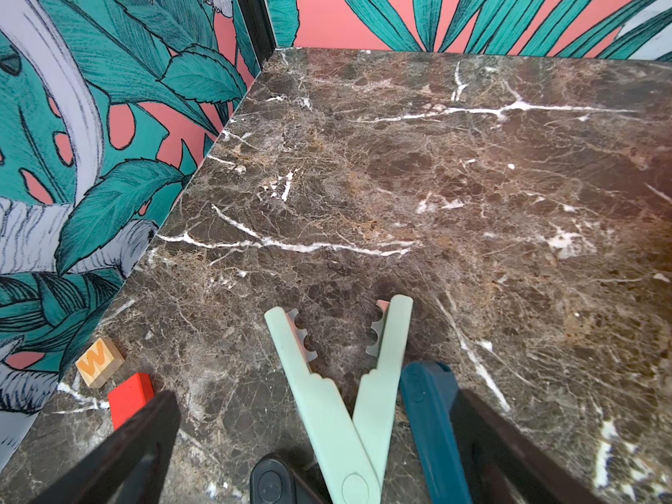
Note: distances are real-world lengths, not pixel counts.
Calculate the distance from pixel 437,289 to pixel 93,234.

About 0.365 metres.

Find the distance between pixel 437,289 and the camera.

About 0.253 metres.

Which is the far one, pixel 342,279 or pixel 632,113?

Pixel 632,113.

Please tell me the depth of pixel 588,398 as seen from the camera.

About 0.210 metres.

Could you estimate how far pixel 93,234 is from the camera?

About 0.296 metres.

Can you measure pixel 342,279 to pixel 632,113?

About 0.334 metres.

In terms of distance to the camera, which is greater: pixel 564,160 or pixel 254,147?

Pixel 254,147.

